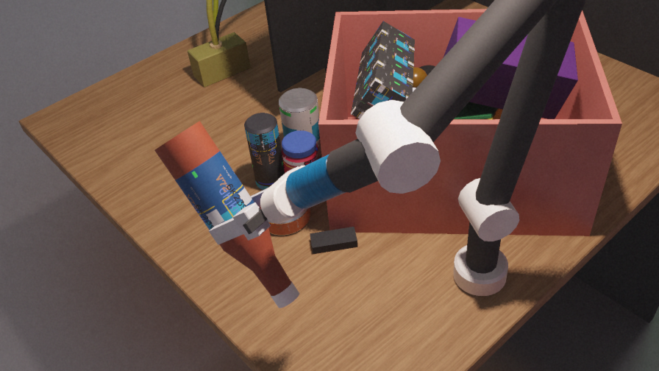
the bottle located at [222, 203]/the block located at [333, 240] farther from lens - the block
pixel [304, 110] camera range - 112.1 centimeters
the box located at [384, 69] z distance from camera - 99.9 centimeters
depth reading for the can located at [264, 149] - 108.9 centimeters
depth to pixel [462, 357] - 90.3 centimeters
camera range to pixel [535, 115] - 77.4 centimeters
